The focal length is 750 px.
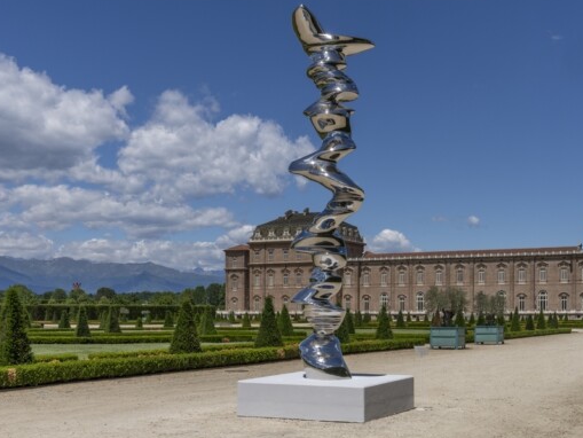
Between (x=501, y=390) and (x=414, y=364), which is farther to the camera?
(x=414, y=364)

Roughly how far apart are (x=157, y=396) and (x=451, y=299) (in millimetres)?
61747

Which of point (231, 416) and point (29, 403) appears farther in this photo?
point (29, 403)

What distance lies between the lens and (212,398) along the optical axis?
1088cm

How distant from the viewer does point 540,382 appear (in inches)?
515

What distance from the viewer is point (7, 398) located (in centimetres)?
1129

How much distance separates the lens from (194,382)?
44.1ft

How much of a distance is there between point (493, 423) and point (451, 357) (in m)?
11.7

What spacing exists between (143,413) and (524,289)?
68.9m

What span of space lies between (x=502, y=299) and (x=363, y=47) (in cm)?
6503

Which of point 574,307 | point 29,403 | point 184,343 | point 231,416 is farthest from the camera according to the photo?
point 574,307

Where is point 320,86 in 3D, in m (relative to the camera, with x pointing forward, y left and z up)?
(9.96, -0.38, 1.76)

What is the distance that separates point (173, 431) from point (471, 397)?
4878mm

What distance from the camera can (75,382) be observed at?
535 inches

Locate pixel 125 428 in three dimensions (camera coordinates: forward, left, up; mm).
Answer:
(8147, 1784, -2249)

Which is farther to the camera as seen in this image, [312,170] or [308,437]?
[312,170]

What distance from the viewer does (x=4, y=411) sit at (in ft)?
32.4

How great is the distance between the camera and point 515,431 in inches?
313

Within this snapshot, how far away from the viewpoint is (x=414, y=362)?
1791 centimetres

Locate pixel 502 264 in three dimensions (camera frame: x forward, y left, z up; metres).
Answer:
(74.42, -21.14, -4.53)

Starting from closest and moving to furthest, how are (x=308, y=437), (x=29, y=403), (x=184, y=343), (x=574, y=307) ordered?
(x=308, y=437)
(x=29, y=403)
(x=184, y=343)
(x=574, y=307)

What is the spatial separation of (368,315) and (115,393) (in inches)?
1562

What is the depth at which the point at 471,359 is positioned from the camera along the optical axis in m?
18.9
